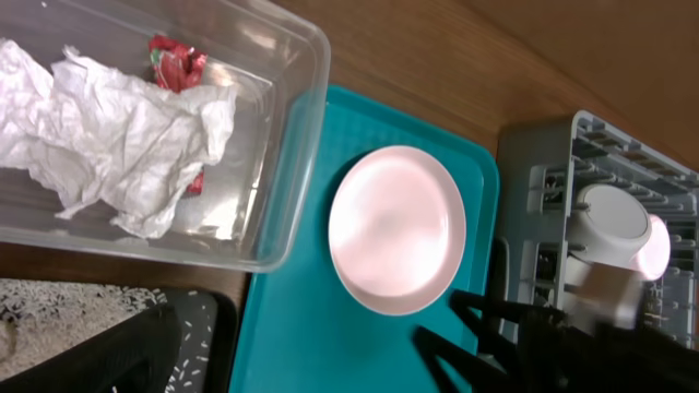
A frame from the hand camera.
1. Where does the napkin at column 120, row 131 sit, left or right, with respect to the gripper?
left
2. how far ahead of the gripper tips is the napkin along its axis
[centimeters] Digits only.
18
